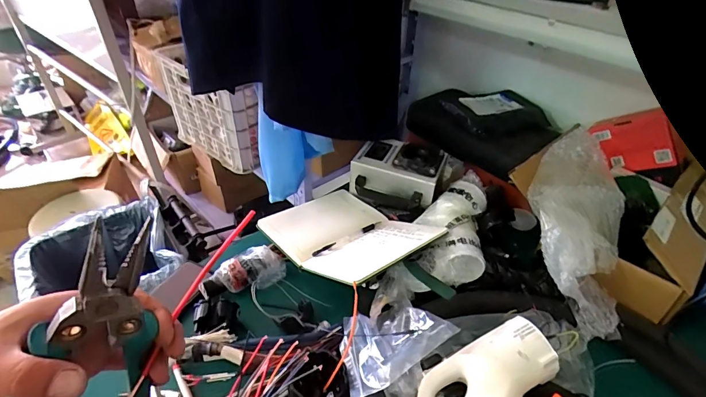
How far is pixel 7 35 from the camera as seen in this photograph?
6.561 ft

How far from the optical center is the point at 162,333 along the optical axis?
266 mm

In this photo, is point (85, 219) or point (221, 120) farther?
point (85, 219)

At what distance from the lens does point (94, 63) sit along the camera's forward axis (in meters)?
1.409

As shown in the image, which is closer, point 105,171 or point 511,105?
point 511,105

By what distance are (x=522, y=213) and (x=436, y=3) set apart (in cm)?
45.9

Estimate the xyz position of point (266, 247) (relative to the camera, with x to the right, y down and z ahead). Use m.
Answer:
(-0.151, 0.086, 0.679)

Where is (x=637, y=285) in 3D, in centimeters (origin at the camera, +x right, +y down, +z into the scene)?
(42.7, 13.0, 58.4)

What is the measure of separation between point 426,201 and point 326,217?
19.7cm

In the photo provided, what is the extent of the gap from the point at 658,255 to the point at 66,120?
2786 mm

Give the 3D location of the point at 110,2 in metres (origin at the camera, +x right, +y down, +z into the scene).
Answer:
(-1.024, -0.830, 1.643)

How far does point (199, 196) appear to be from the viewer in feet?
6.383

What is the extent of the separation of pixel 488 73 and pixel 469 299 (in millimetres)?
602

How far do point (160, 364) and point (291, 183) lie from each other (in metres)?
0.581

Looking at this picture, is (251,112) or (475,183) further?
(251,112)

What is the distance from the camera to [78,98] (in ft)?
7.227

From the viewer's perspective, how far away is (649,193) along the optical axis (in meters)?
0.711

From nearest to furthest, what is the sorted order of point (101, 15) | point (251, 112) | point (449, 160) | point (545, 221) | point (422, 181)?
point (545, 221) < point (422, 181) < point (449, 160) < point (251, 112) < point (101, 15)

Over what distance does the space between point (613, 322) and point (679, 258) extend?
0.149 meters

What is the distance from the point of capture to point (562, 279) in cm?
54.1

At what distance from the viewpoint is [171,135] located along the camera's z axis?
6.391 feet

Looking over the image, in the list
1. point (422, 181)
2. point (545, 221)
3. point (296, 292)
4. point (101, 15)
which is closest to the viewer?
point (545, 221)

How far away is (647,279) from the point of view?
0.578m
